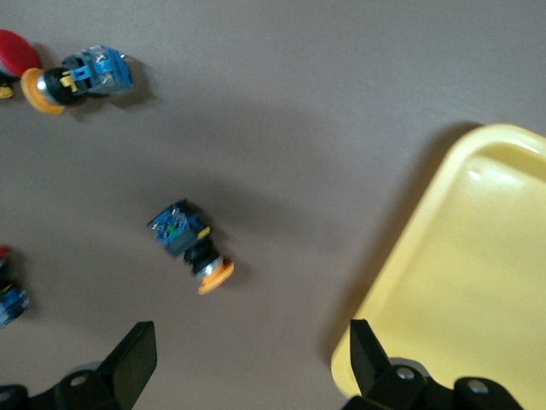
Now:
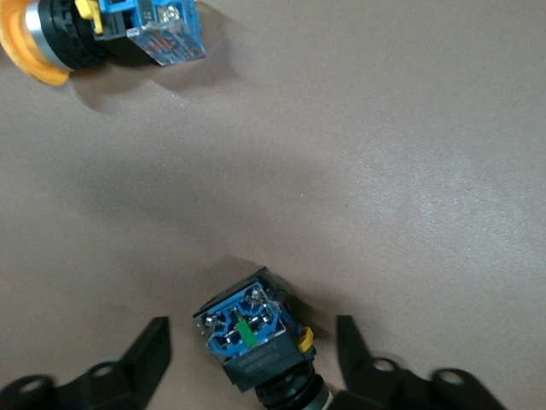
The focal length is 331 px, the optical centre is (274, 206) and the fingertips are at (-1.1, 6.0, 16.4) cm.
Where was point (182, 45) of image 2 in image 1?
[119, 88]
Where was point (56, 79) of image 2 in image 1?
[58, 110]
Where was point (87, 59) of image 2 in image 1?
[73, 100]
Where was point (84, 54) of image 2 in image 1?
[70, 98]
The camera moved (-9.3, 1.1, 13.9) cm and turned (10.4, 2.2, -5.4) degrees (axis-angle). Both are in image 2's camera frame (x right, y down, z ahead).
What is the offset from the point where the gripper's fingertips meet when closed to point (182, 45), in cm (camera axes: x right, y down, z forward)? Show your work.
Match in image 1: (119, 88)
Lens distortion: small
Corrected for the turn = (119, 88) rotated by (-10.4, -2.2, 5.4) degrees = (120, 137)
Shift in y = 137 - 45 = 92 px
Pixels from centre = 137 - 206 = -69 px
Depth = (focal length · move down - pixels from centre · move ahead) / shift = (331 · 1.1 - (-69) · 13.9) / 92 = (364.1 - (-959.1)) / 92 = 1323.2 / 92 = 14.4 cm
Right of the camera = (x - centre x) · depth / focal length = (182 - 274) · 14.4 / 331 = -4.0 cm
Down from the camera = (y - centre y) · depth / focal length = (45 - 206) · 14.4 / 331 = -7.0 cm
Offset = (right, down, depth) - fingertips = (-4.0, -7.0, 14.4) - (-1.1, 6.0, 16.4) = (-2.9, -13.0, -2.0) cm
Between the fingers? no
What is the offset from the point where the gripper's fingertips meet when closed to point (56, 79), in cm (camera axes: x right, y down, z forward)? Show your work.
Match in image 1: (58, 110)
Lens distortion: small
Corrected for the turn = (58, 110) rotated by (-10.4, -2.2, 5.4) degrees = (56, 151)
Shift in y = 151 - 79 = 72 px
Pixels from centre = 151 - 206 = -55 px
Depth = (focal length · move down - pixels from centre · move ahead) / shift = (331 · 1.1 - (-55) · 13.9) / 72 = (364.1 - (-764.5)) / 72 = 1128.6 / 72 = 15.7 cm
Right of the camera ≈ -10.5 cm
Down from the camera ≈ -6.1 cm
Offset = (right, down, depth) - fingertips = (-10.5, -6.1, 15.7) - (-1.1, 6.0, 16.4) = (-9.4, -12.1, -0.7) cm
Between the fingers? no
